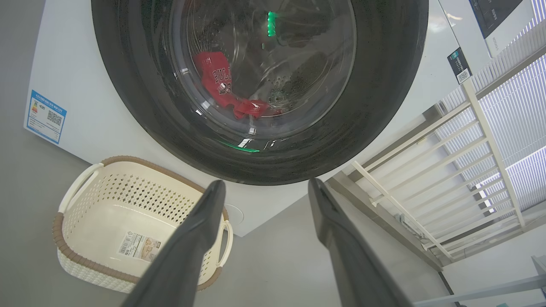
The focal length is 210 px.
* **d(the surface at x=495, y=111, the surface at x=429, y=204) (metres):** 0.83
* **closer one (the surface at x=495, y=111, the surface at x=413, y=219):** surface at x=495, y=111
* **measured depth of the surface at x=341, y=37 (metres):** 0.34
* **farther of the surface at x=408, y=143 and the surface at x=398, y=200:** surface at x=398, y=200
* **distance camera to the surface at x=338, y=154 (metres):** 0.41
